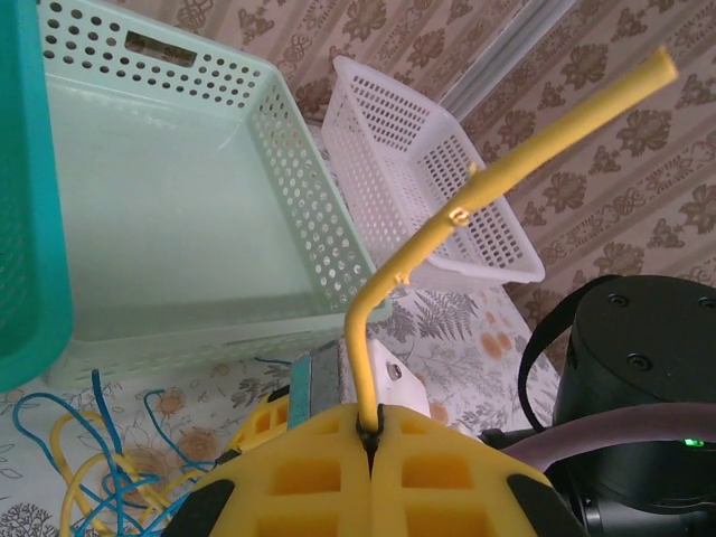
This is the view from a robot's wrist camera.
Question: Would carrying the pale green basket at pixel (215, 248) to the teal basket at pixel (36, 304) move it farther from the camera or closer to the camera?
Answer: closer

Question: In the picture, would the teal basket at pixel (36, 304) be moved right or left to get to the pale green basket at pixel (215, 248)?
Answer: right

